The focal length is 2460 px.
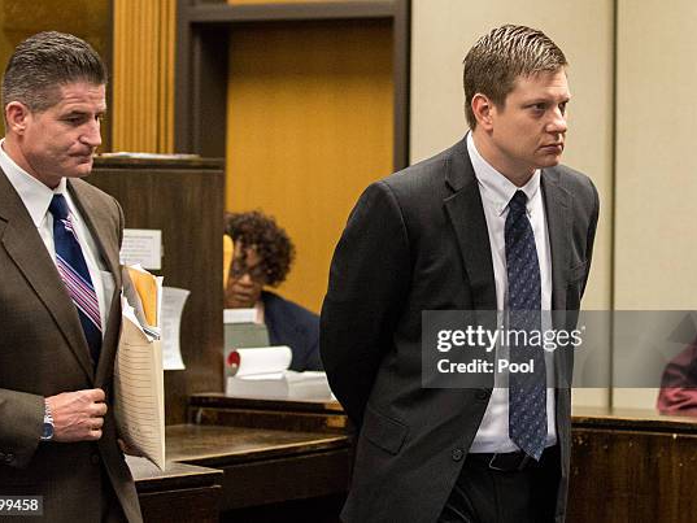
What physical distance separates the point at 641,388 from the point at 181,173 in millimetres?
2216

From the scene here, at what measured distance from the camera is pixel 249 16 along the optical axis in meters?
9.87

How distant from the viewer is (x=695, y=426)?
19.3 ft

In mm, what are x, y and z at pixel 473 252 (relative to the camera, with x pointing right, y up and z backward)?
(220, 16, -4349)

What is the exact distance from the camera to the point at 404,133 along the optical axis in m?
9.04

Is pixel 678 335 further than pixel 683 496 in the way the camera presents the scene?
Yes

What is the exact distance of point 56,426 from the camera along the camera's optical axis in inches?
155

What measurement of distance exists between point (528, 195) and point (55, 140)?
0.96 m

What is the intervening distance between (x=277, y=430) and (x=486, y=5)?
2460 millimetres

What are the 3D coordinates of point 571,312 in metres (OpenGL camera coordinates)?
(0.42, -0.09, -4.60)

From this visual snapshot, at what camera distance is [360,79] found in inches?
398

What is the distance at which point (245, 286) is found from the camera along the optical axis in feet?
29.7

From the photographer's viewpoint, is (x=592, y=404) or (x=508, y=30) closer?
(x=508, y=30)

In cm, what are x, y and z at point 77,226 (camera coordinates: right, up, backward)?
(-46, 6, -421)

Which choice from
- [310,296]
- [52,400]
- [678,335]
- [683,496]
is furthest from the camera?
[310,296]

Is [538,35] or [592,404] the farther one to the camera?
[592,404]

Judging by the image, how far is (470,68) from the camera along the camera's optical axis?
4.49m

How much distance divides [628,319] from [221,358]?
1814 mm

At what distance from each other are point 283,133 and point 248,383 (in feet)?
11.3

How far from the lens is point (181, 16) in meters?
9.96

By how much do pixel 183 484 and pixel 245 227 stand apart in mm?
3883

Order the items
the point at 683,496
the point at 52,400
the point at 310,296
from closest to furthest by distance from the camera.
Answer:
1. the point at 52,400
2. the point at 683,496
3. the point at 310,296

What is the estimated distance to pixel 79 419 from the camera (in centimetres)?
396
